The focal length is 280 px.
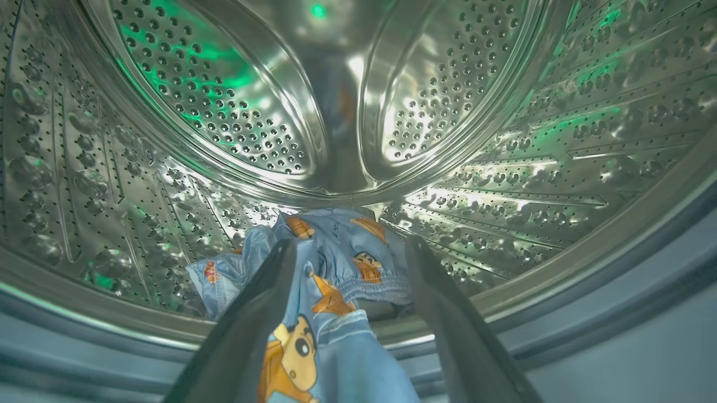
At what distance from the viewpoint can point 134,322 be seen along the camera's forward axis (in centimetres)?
15.7

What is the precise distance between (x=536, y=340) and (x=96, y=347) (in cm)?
23.0

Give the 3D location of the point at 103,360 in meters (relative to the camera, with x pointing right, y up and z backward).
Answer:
(-0.130, -0.087, -0.135)

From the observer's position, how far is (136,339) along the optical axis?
15.2 cm

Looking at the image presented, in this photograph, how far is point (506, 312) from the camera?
0.157 metres

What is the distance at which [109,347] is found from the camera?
0.144 m

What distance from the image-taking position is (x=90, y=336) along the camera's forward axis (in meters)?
0.140

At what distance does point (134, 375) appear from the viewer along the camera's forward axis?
13.8cm

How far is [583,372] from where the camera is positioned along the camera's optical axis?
0.118 m

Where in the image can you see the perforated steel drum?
[224,112]

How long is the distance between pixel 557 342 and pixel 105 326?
0.238 metres

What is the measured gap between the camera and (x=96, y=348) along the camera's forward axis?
13.6cm

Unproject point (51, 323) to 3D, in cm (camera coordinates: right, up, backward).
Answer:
(-15.4, -6.6, -13.0)

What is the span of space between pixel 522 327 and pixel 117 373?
0.215 meters
